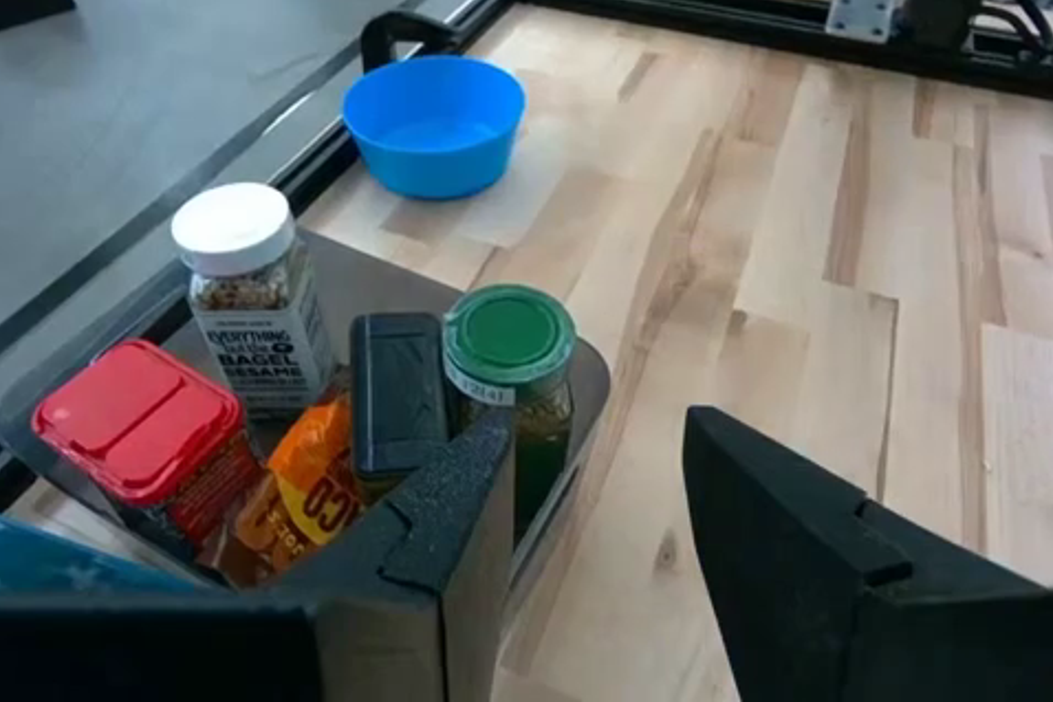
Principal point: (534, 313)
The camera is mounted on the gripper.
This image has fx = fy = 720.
Query: How many millimetres is the white-capped spice jar from the camera along each axis? The axes are x right, y down, z forward; give signed x, y, z.
Result: -113, -6, 285
